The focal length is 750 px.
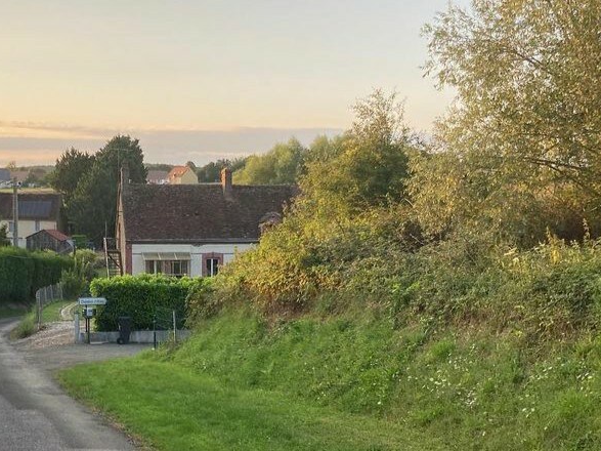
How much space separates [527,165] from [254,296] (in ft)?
28.5

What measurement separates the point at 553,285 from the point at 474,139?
209 inches

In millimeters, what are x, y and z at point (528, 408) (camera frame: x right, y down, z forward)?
(2724, 2207, 9498)

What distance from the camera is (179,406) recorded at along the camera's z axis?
12953 mm

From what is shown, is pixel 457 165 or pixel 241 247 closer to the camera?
pixel 457 165

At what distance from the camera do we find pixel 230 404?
13069mm

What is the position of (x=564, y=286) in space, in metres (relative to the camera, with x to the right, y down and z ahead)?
(3.56, 0.83, 10.79)

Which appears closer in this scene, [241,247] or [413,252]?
[413,252]

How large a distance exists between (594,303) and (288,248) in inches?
410

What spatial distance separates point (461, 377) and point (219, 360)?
8.28 meters

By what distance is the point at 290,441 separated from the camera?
1022cm

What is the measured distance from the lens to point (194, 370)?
18.3 metres

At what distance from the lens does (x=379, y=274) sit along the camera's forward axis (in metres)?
15.6

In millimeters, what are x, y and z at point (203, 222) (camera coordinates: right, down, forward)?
(-6348, -165, 48587)

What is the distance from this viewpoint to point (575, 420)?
8730mm

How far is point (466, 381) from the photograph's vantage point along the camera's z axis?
35.9ft

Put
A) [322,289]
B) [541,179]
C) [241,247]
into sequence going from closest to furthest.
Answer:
1. [541,179]
2. [322,289]
3. [241,247]

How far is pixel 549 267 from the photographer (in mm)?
11338

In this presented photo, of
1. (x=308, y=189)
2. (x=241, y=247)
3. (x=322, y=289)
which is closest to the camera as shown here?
(x=322, y=289)

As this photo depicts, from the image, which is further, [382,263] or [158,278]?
[158,278]

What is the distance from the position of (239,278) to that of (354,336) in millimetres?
7865

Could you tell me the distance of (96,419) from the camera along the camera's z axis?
495 inches

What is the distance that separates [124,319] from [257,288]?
10257 millimetres
